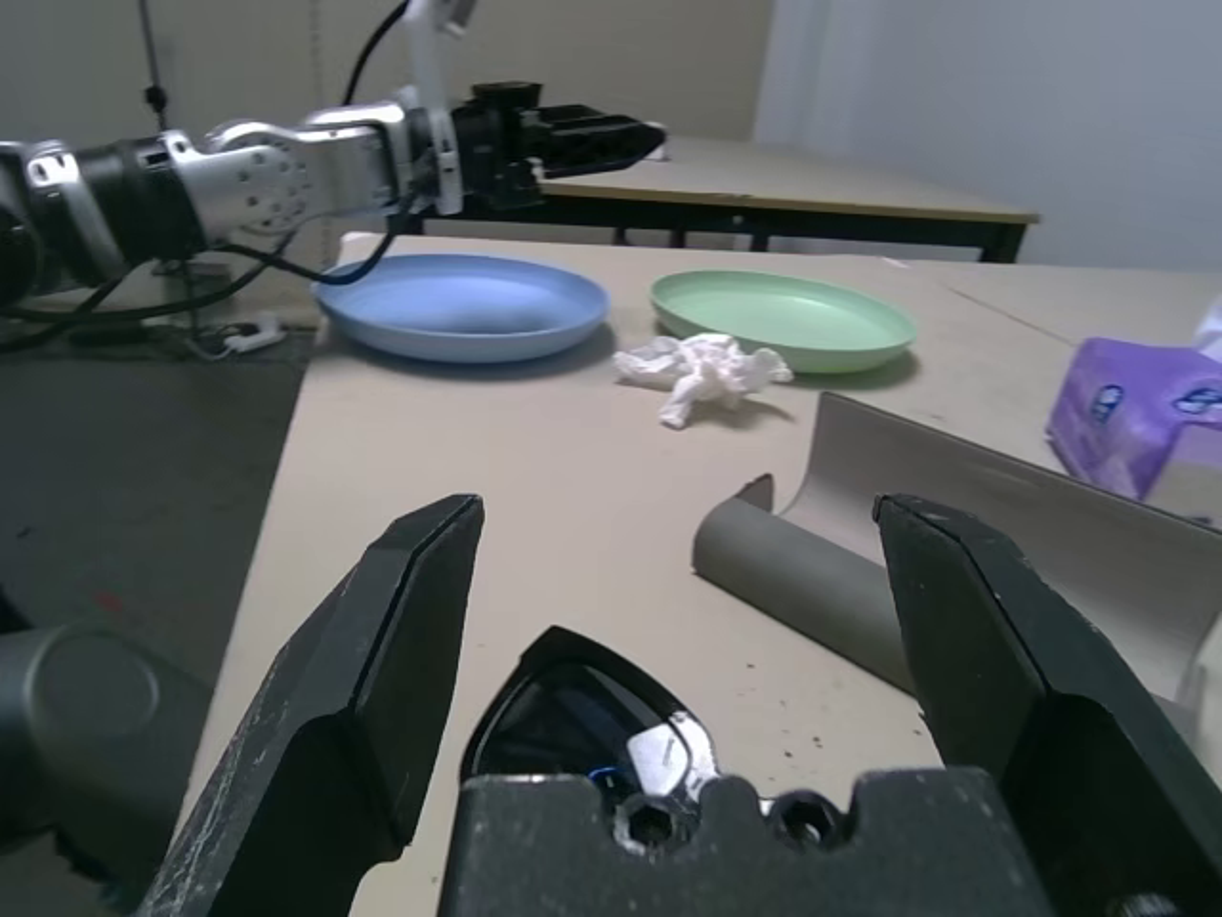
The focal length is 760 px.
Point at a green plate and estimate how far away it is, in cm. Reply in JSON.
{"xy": [829, 329], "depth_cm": 56.3}
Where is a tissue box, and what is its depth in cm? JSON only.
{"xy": [1135, 428], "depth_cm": 33.1}
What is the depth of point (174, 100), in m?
2.07
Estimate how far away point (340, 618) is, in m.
0.09
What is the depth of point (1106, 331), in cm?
67.9
